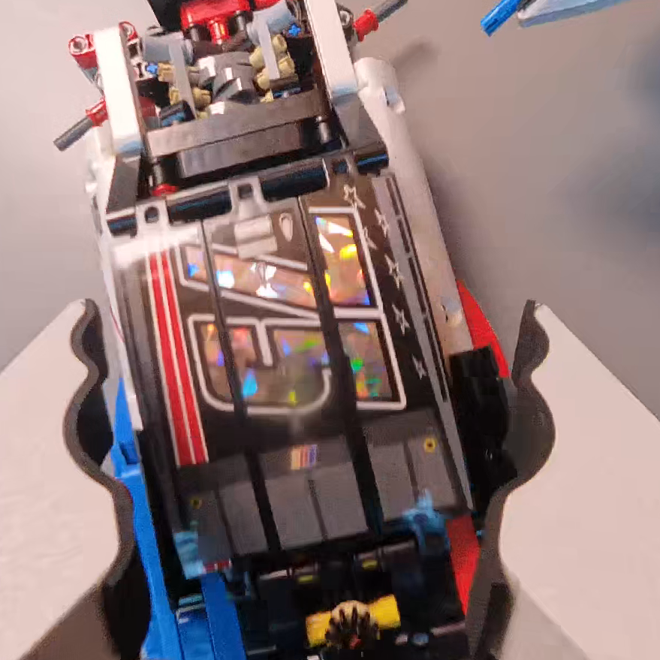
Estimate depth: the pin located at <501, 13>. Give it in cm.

The camera is separated from the pin located at <501, 13> by 16.5 cm.

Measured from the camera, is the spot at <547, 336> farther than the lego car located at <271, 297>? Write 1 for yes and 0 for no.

0

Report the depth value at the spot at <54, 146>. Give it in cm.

The z-distance from the camera to the spot at <54, 146> is 22.7 cm.

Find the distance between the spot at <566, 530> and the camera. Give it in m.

In camera coordinates, the spot at <566, 530> has a depth of 0.076 m.

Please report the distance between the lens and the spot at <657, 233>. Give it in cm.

The spot at <657, 233> sits 21.4 cm from the camera.

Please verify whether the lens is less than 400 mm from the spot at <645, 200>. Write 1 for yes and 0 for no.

1

